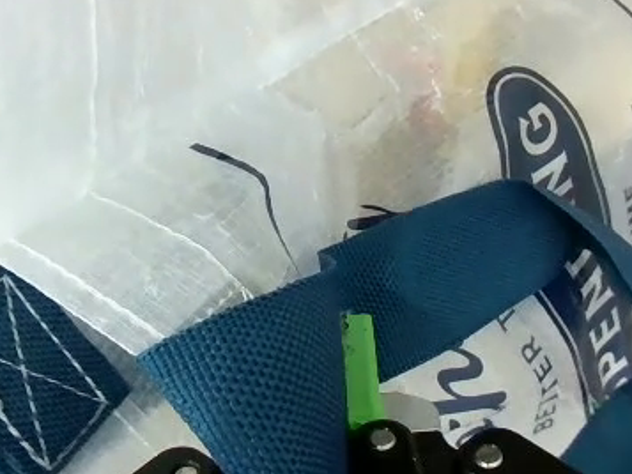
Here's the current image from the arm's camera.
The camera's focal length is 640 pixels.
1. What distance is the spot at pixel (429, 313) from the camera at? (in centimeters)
around 15.8 cm
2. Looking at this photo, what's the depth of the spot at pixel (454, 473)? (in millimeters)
around 101 mm
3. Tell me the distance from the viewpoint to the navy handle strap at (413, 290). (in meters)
around 0.156 m
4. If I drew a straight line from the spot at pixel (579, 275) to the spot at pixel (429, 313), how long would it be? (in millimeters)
around 70 mm
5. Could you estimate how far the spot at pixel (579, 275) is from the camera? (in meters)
around 0.197 m
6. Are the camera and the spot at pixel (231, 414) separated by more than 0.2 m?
no
